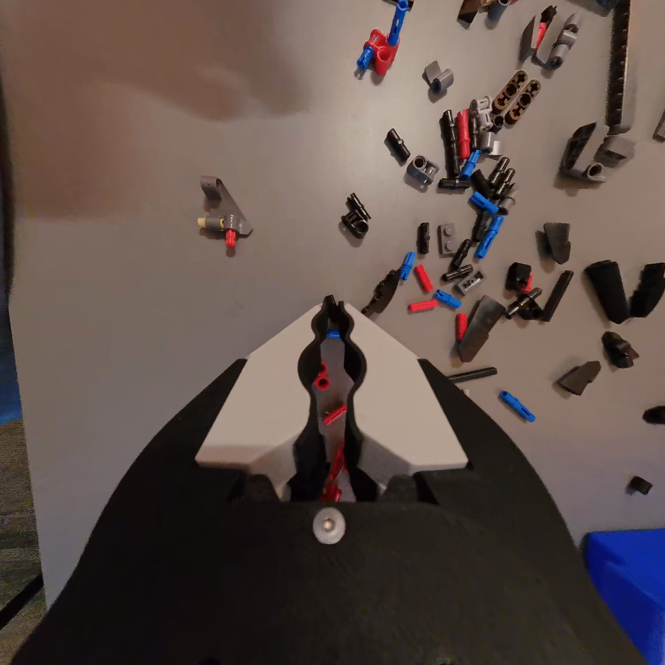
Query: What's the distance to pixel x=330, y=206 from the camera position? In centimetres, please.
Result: Approx. 15.1 centimetres
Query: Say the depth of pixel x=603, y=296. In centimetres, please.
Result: Approx. 16.2 centimetres
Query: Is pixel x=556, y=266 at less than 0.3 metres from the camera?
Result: Yes
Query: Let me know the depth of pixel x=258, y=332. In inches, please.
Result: Approx. 6.1 inches
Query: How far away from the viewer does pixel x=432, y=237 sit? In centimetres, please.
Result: Approx. 15.7 centimetres
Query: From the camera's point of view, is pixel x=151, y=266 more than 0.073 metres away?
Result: Yes
